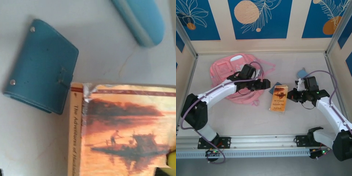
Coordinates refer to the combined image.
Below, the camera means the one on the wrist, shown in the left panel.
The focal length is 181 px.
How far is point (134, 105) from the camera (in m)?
0.171
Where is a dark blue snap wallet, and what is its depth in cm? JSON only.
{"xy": [43, 64], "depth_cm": 22.8}
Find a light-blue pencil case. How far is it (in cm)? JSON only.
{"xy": [142, 20], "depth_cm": 34.6}
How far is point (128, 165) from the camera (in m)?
0.187
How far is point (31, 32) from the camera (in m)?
0.223
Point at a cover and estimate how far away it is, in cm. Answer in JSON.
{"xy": [130, 151], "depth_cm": 18.3}
